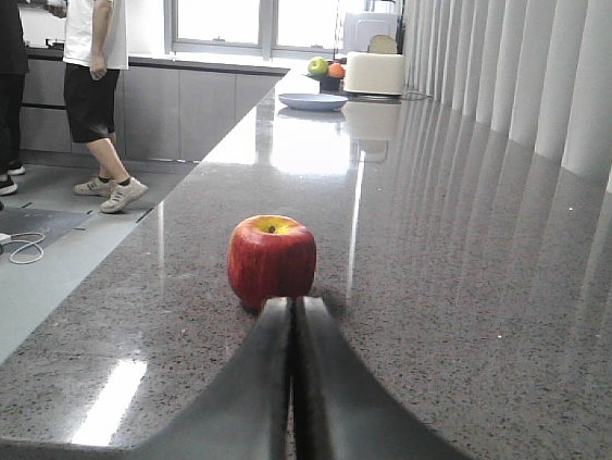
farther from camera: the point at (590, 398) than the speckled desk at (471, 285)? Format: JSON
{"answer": false}
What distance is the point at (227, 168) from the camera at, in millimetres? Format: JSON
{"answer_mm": 836}
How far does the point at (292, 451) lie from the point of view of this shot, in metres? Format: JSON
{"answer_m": 0.301}
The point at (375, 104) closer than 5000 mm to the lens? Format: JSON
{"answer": true}
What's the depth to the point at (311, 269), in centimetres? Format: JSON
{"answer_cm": 41.5}
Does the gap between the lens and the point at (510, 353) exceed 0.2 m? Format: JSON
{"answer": true}
